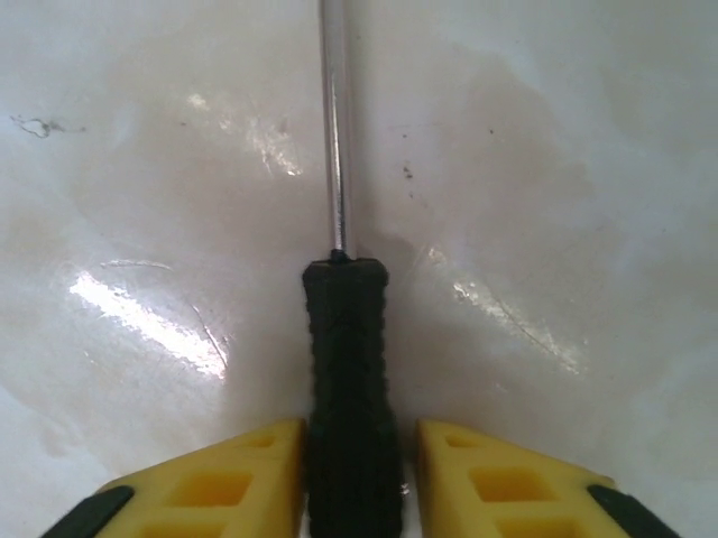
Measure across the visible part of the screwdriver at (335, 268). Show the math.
Real size ≈ 1.4 cm
Edges: (306, 269), (385, 268)
Size in pixels = √((385 - 306)² + (269 - 268)²) = 79 px
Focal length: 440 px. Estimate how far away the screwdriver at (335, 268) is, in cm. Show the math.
Distance from the camera = focal length × real size / size in pixels = 440 × 1.4 / 79 = 7.8 cm
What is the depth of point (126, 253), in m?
0.091
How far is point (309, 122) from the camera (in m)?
0.086
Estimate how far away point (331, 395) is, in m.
0.078
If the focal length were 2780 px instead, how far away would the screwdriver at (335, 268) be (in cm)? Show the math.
Distance from the camera = focal length × real size / size in pixels = 2780 × 1.4 / 79 = 49.3 cm
